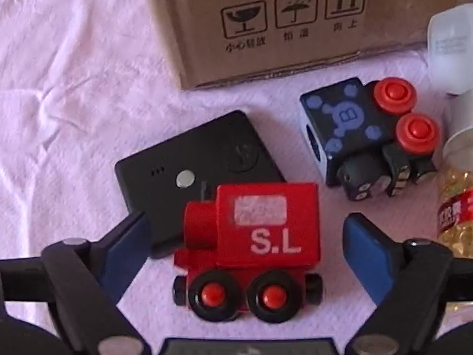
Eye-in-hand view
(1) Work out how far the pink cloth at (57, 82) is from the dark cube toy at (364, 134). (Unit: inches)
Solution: 6.8 in.
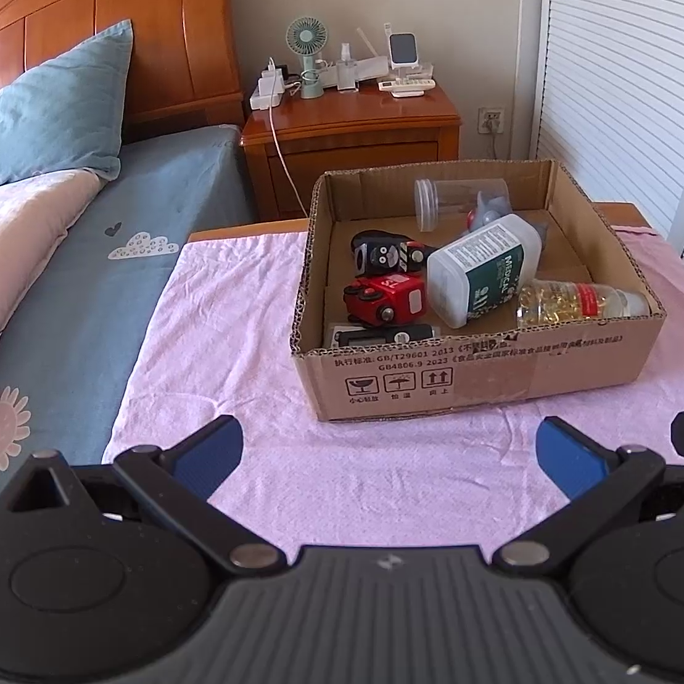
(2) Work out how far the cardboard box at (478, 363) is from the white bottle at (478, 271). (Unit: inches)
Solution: 2.8 in.
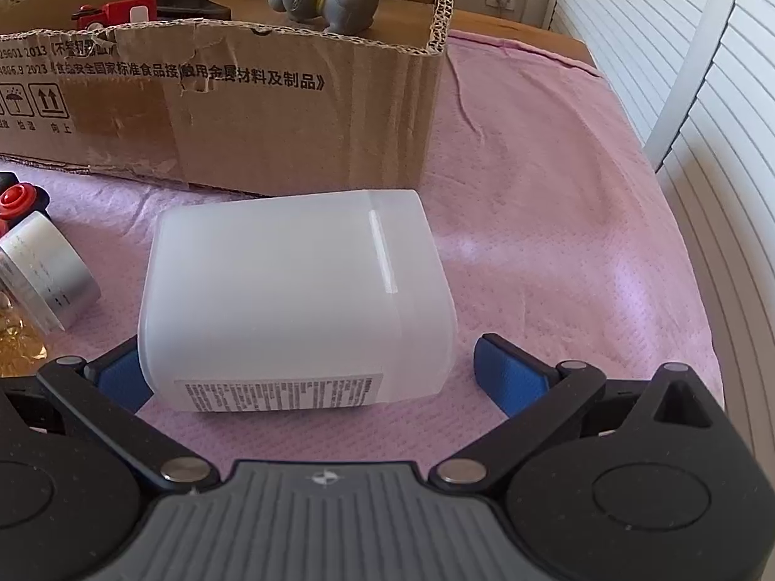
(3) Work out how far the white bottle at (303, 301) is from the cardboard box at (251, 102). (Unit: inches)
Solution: 3.1 in.
